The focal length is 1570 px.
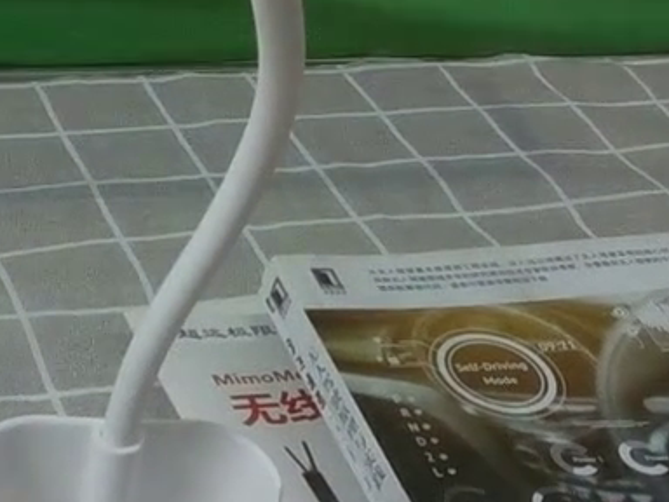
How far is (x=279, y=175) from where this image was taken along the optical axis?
0.624m

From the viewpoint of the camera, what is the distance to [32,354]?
19.87 inches

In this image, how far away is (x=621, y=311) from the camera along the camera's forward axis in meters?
0.523

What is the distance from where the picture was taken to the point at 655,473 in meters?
0.458

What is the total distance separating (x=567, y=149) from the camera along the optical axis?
0.687m

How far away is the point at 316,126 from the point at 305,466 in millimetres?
224

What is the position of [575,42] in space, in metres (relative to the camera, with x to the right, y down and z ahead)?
(0.113, -0.098, 0.759)

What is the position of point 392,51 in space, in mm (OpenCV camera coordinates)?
(26, -90, 724)

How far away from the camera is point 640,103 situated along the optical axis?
735 mm

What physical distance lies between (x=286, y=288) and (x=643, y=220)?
206 mm

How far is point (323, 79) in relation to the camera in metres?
0.699

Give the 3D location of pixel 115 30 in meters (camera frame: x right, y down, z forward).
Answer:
(-0.094, -0.094, 0.672)

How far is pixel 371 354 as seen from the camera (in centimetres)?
47.5

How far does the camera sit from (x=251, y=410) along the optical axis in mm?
495
